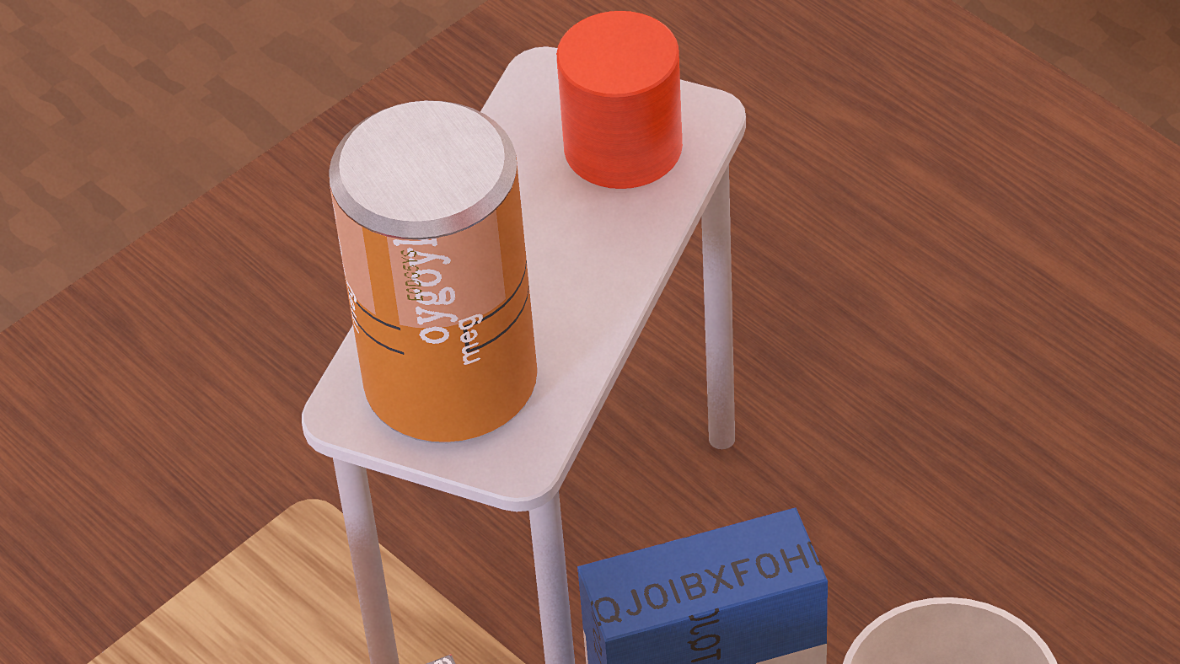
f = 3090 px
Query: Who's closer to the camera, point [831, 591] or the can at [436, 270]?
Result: the can at [436, 270]
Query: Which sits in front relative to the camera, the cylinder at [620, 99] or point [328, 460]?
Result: the cylinder at [620, 99]
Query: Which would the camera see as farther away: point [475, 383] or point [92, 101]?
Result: point [92, 101]
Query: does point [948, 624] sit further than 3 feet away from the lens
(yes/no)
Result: yes
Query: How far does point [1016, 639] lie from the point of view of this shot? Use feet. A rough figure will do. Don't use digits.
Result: four feet
